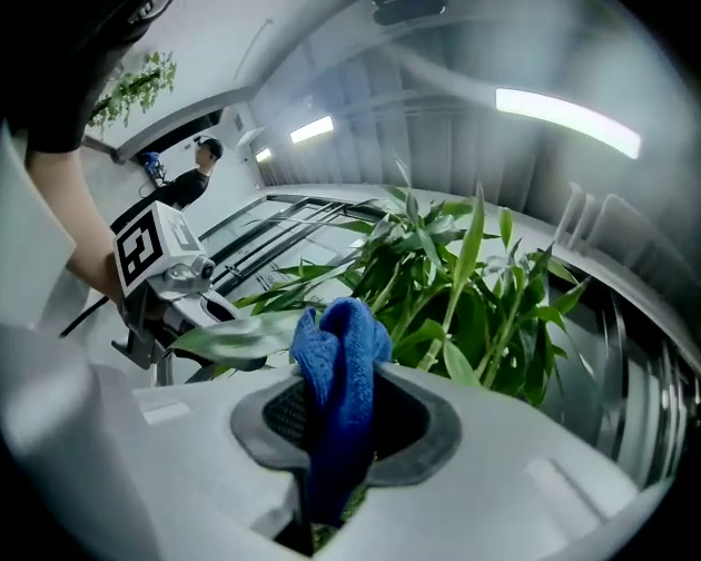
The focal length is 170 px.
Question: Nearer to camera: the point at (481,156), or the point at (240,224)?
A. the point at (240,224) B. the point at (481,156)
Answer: B

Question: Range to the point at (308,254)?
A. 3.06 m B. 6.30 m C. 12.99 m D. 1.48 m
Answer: D

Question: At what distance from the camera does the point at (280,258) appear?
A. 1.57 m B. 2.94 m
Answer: A

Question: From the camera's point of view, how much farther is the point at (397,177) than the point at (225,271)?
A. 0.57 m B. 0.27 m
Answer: A

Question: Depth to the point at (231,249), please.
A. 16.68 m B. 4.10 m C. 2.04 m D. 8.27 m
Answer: C

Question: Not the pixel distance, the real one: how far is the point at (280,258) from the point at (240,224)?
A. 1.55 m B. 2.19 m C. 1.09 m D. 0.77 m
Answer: B

